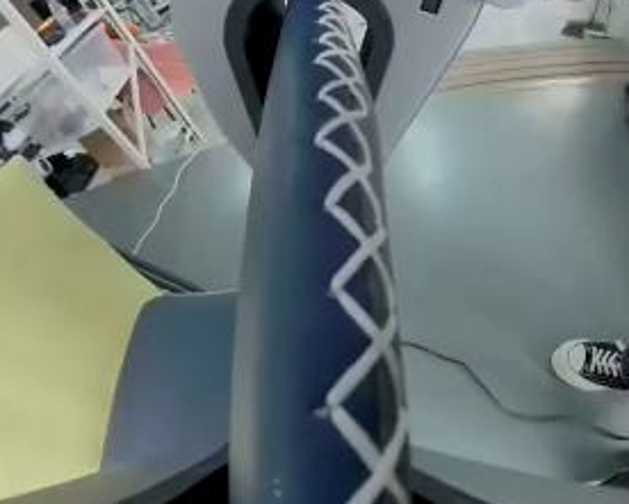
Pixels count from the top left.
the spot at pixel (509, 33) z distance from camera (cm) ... 187.1
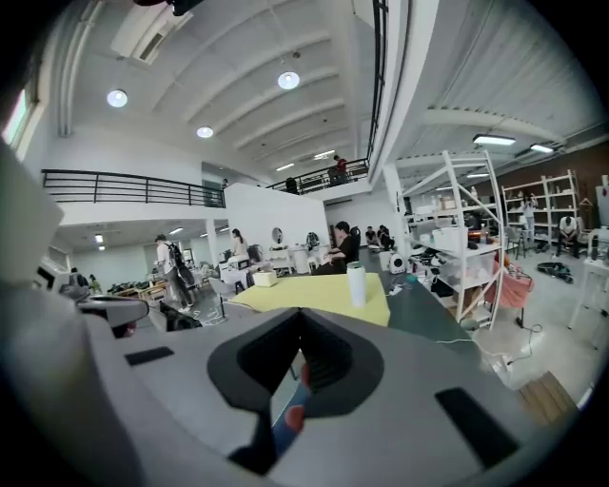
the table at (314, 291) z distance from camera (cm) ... 103.6
